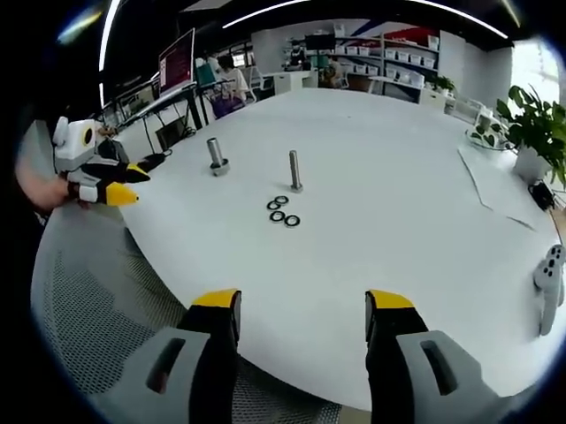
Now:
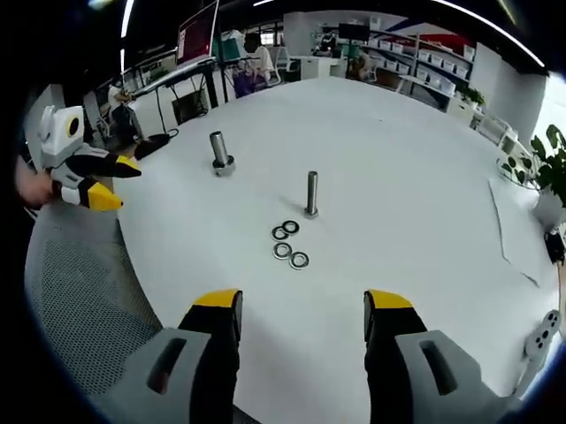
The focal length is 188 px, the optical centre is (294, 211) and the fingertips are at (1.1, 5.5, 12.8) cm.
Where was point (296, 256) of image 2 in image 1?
[289, 218]
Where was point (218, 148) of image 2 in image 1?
[215, 152]
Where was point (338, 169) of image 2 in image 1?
[320, 161]
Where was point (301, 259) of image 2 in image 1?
[293, 220]
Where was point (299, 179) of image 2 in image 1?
[283, 165]
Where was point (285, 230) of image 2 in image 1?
[277, 203]
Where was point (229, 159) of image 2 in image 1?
[224, 161]
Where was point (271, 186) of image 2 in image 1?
[261, 176]
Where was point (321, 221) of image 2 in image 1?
[307, 194]
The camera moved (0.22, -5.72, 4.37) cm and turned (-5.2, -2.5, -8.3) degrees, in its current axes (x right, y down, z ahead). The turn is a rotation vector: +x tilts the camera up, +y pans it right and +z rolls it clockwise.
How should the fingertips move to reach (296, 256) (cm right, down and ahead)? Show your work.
Same point in image 1: (289, 218)
Lens distortion: small
Without the rotation = (289, 218) rotated by (5.2, 2.5, 8.3) degrees = (297, 201)
Shift in y = 201 − 256 = -55 px
Pixels from centre = 201 − 211 = -10 px
Depth = (focal length × move down − pixels from centre × move ahead) ÷ shift = (188 × (-5.72) − (-10) × 4.37) ÷ (-55) = (-1075.36 − (-43.7)) ÷ (-55) = -1031.66 ÷ (-55) = 18.8 cm
Right of the camera = (x − centre x) × depth ÷ focal length = (296 − 294) × 18.8 ÷ 188 = 0.2 cm
Down from the camera = (y − centre y) × depth ÷ focal length = (256 − 211) × 18.8 ÷ 188 = 4.5 cm
From the fingertips = (right, down, depth) − fingertips = (0.2, 4.5, 18.8) − (1.1, 5.5, 12.8) = (-0.9, -1.0, 6.0) cm
Between the fingers? no
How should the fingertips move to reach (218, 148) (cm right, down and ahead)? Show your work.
Same point in image 1: (215, 152)
Lens distortion: too large to triangulate
Depth ≈ 24.3 cm
Right of the camera ≈ -10.9 cm
Down from the camera ≈ -9.0 cm
From the fingertips = (right, down, depth) − fingertips = (-10.9, -9.0, 24.3) − (1.1, 5.5, 12.8) = (-12.0, -14.5, 11.5) cm
Between the fingers? no
